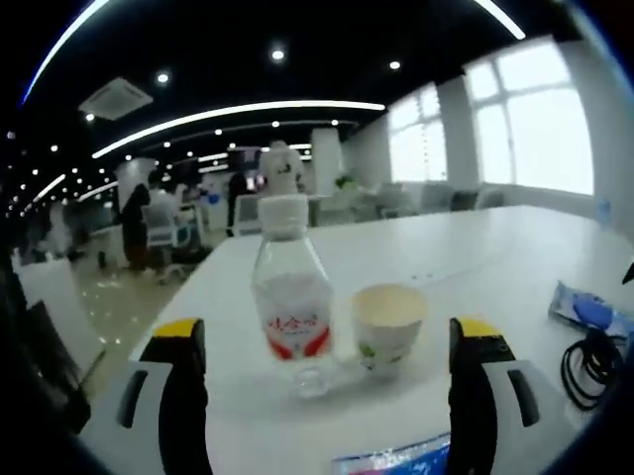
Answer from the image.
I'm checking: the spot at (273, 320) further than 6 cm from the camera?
Yes.

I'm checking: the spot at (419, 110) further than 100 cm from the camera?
Yes.

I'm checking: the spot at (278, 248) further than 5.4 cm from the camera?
Yes.

